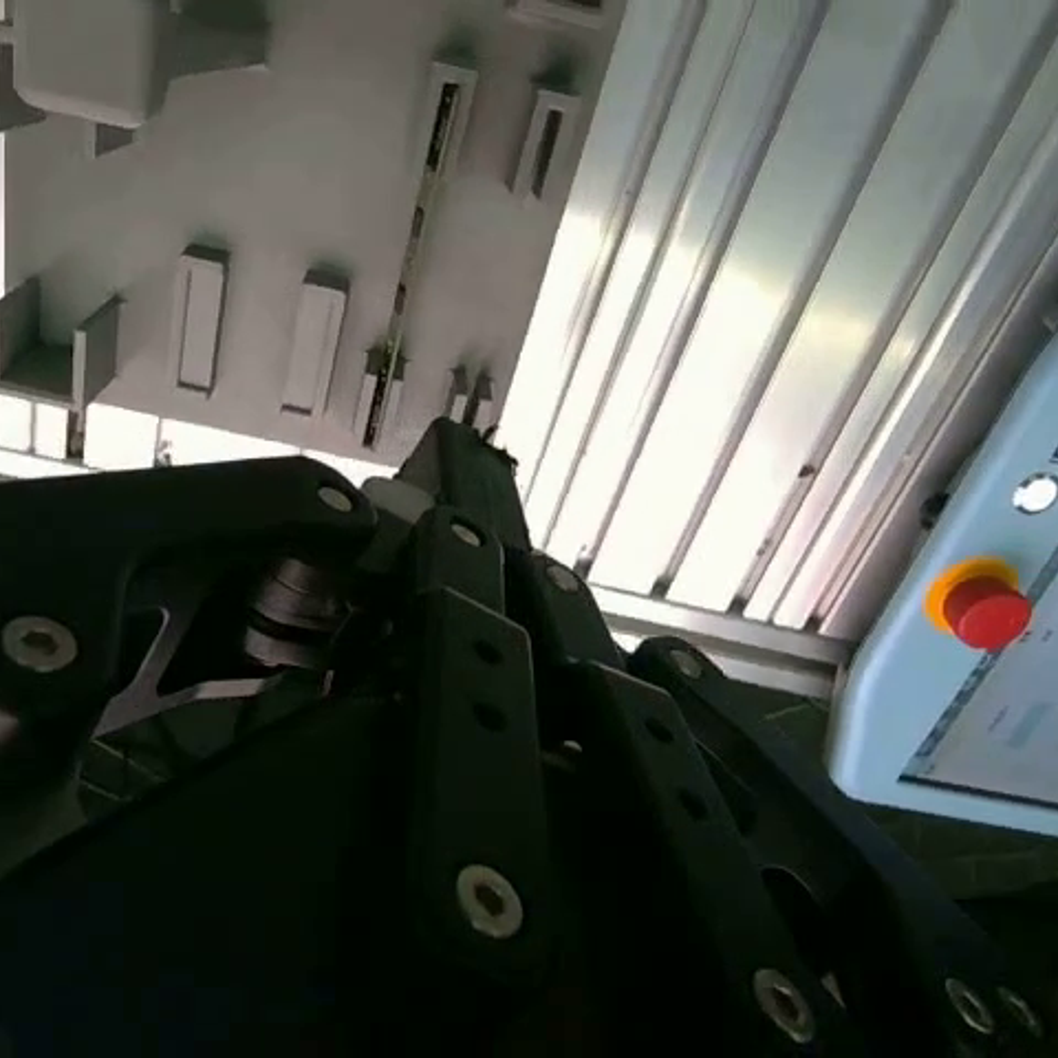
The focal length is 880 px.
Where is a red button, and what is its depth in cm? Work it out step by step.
Pixel: (986, 611)
Edges: (958, 584), (1014, 640)
Size in the image = √((1014 − 958)² + (640 − 584)²) = 79 px
True size ≈ 3.1 cm
Distance = focal length × true size ÷ size in the image = 880 × 3.1 ÷ 79 = 34.5 cm
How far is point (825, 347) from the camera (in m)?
0.354
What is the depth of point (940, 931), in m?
0.087
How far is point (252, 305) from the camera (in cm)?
34.6
